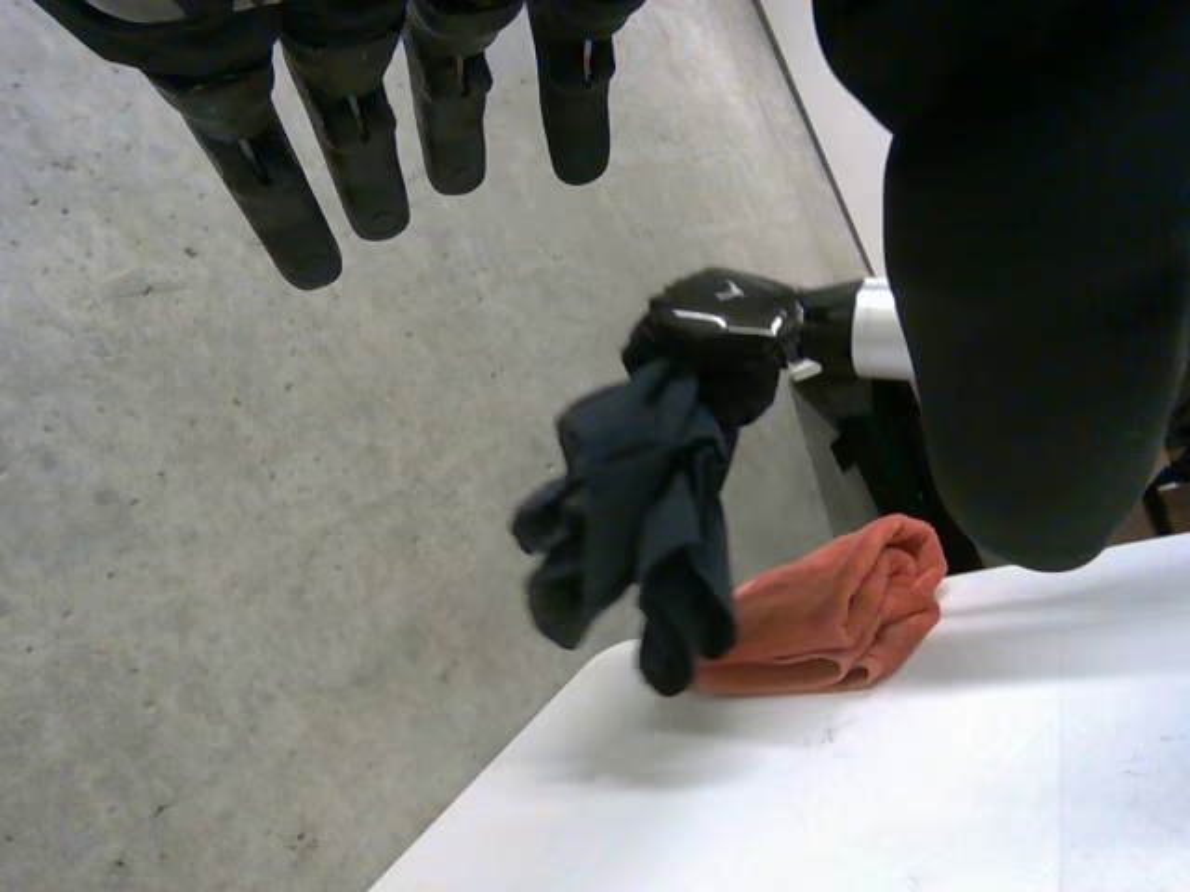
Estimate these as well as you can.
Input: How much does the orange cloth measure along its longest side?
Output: 10.0 in.
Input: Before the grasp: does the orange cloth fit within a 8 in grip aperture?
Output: Yes.
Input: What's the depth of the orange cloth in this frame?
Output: 22.8 in.
